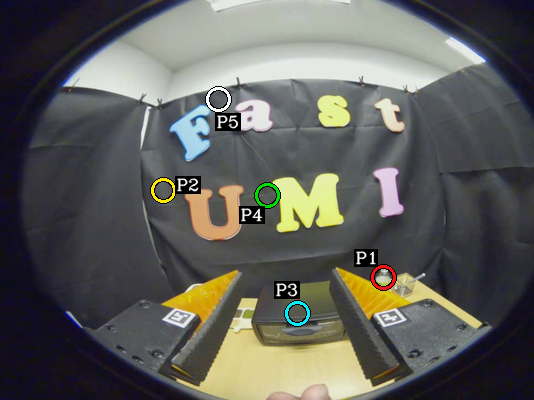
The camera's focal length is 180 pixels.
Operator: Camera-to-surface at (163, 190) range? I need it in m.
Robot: 0.859
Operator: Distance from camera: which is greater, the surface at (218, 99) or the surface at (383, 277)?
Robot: surface at (218, 99)
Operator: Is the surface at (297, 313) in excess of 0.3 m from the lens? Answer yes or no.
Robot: yes
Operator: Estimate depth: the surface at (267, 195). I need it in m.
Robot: 0.882
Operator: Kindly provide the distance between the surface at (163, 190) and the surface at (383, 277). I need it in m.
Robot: 1.140
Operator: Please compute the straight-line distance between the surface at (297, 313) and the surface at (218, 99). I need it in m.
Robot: 1.238
